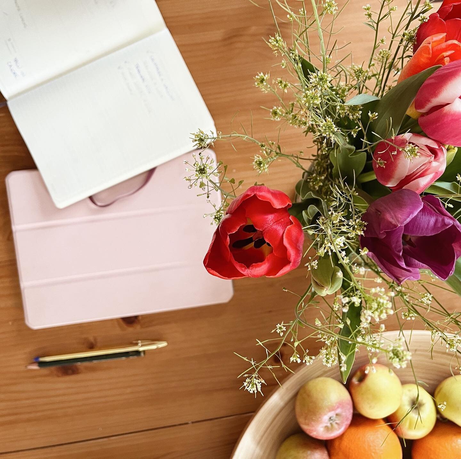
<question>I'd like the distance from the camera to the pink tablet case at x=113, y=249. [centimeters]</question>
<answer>71.6</answer>
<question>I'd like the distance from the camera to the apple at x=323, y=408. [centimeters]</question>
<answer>65.9</answer>
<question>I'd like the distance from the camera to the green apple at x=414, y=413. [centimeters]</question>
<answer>67.0</answer>
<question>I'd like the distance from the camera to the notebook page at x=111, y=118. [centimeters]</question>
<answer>70.8</answer>
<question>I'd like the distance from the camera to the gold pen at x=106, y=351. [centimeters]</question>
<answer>72.0</answer>
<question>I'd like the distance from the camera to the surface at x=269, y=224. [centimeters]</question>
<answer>48.9</answer>
